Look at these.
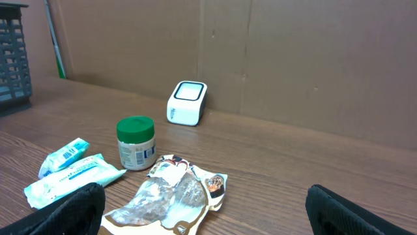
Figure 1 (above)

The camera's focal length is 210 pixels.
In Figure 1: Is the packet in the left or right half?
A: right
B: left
B
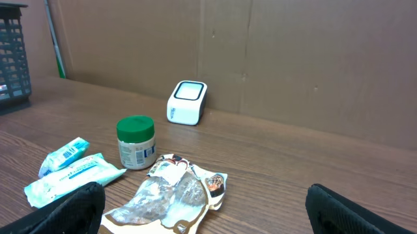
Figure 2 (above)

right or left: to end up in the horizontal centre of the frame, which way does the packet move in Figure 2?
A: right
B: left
A
